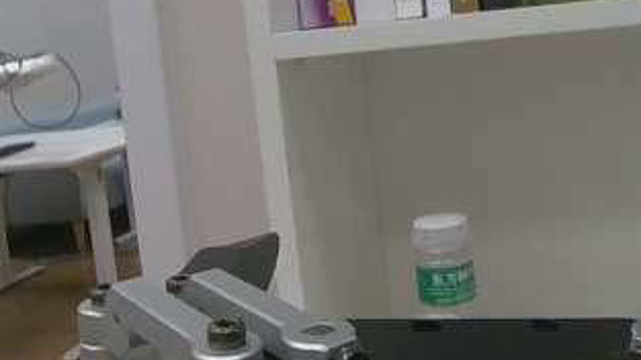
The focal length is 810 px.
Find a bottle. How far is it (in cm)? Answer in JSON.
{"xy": [439, 236], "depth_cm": 55.2}
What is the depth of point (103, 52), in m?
5.369
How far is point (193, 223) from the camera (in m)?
0.832
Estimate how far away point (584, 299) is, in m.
0.760
